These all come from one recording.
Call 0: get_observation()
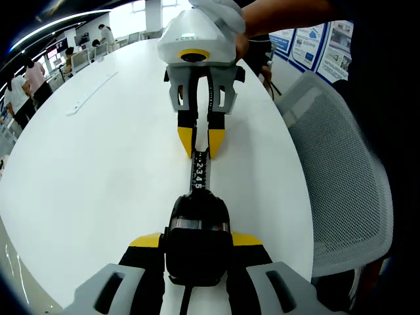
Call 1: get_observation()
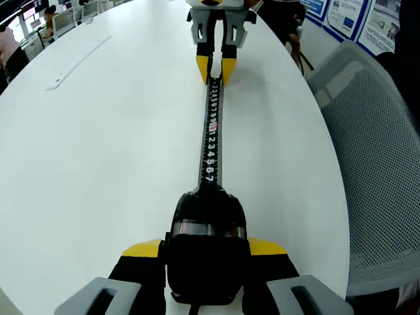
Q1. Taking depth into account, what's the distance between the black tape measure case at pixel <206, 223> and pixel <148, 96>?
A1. about 234 mm

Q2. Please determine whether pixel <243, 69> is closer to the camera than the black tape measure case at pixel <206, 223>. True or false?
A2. false

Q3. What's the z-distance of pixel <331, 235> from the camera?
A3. about 159 mm

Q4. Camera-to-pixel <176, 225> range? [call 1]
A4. about 82 mm

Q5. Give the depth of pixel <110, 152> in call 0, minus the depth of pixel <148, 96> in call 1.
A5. -47 mm

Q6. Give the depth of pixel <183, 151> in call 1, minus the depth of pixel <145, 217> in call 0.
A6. 45 mm

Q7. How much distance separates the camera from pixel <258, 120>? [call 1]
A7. about 239 mm

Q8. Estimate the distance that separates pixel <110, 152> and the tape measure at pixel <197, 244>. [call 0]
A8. about 216 mm

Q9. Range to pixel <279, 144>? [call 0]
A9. about 247 mm

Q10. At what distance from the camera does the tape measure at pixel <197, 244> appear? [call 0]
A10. about 75 mm

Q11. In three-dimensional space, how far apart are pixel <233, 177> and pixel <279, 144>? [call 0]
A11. about 132 mm

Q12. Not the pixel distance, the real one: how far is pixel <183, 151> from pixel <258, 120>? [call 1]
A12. about 116 mm

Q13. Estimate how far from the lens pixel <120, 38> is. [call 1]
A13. about 401 mm

